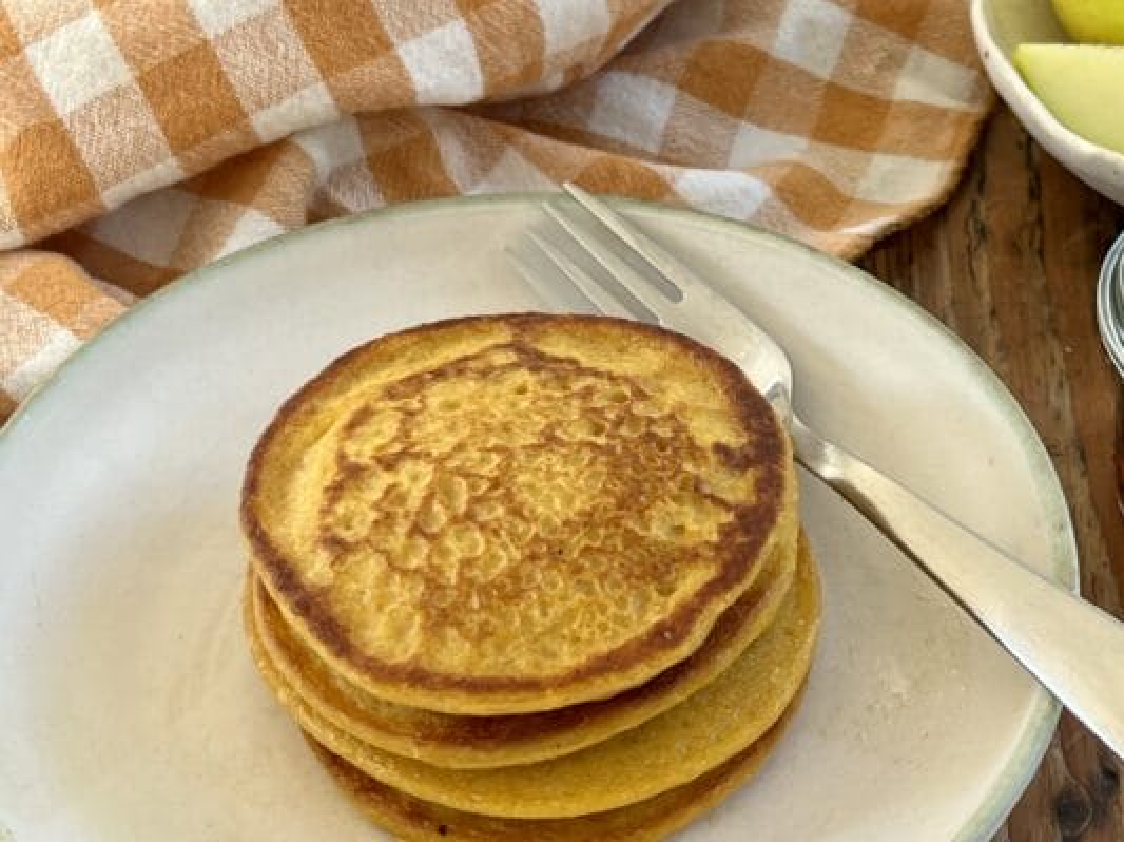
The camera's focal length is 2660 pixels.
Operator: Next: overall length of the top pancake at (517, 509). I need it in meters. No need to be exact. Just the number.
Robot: 0.10
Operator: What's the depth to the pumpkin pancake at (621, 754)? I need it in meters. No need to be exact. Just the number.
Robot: 0.47
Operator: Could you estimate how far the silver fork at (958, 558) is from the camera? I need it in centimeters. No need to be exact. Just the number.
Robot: 50
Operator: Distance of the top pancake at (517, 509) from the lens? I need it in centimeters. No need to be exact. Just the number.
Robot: 48
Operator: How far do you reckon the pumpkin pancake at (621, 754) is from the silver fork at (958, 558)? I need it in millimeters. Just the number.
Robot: 76
